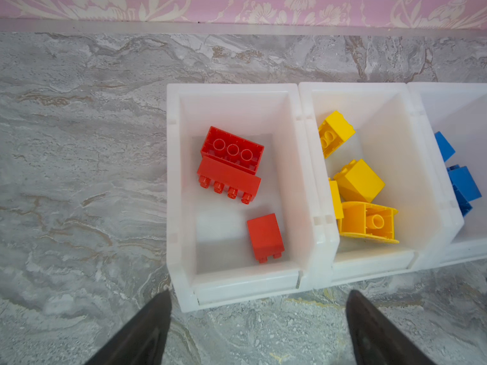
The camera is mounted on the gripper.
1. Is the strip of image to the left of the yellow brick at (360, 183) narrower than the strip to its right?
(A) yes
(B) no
(B)
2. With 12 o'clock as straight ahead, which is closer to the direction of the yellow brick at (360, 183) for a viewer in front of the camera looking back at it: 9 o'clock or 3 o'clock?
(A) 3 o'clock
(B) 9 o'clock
(B)
